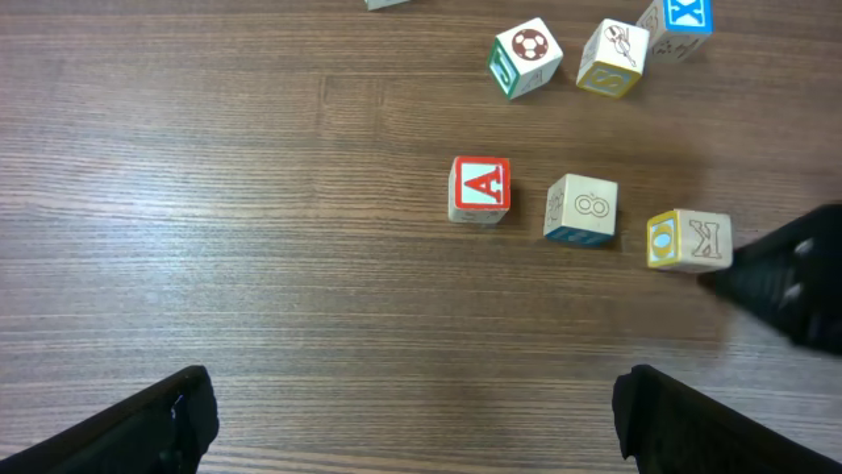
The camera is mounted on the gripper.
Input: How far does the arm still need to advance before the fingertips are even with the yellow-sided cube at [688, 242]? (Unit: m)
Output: 0.134 metres
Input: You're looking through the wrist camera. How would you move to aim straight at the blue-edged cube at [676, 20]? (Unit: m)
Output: Right: 0.153 metres and up: 0.078 metres
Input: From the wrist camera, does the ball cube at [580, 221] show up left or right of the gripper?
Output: Right
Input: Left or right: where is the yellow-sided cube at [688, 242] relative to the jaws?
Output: Right
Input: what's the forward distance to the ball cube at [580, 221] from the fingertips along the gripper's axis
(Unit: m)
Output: 0.136 metres
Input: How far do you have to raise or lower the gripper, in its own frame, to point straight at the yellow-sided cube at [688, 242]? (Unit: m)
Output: Down: 0.031 metres
